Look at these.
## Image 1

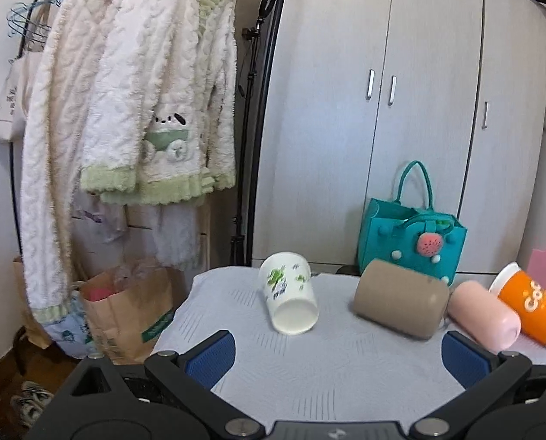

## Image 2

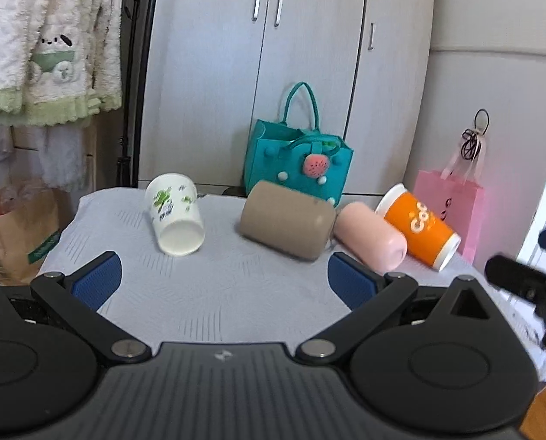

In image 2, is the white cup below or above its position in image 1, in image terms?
above
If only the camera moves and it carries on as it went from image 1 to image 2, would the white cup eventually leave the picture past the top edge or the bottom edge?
the top edge
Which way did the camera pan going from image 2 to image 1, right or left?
left
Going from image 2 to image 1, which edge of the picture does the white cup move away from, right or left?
left
